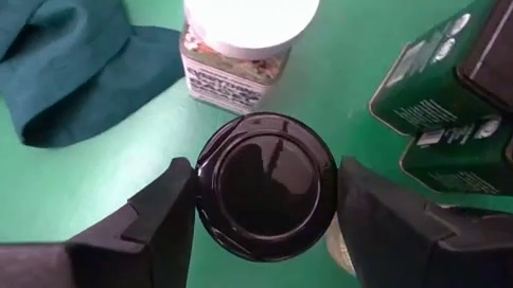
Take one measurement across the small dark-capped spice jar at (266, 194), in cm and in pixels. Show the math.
Real size ≈ 4.3 cm
Endpoints: (266, 112), (266, 262)
Size in pixels = 262 - 112 = 150 px
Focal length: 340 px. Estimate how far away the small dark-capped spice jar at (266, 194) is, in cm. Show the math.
Distance from the camera = focal length · real size / size in pixels = 340 · 4.3 / 150 = 9.7 cm
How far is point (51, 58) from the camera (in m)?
0.177
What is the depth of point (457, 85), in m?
0.142
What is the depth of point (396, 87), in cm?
19.1
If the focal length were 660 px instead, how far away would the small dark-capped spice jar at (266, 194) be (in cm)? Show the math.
Distance from the camera = focal length · real size / size in pixels = 660 · 4.3 / 150 = 18.9 cm
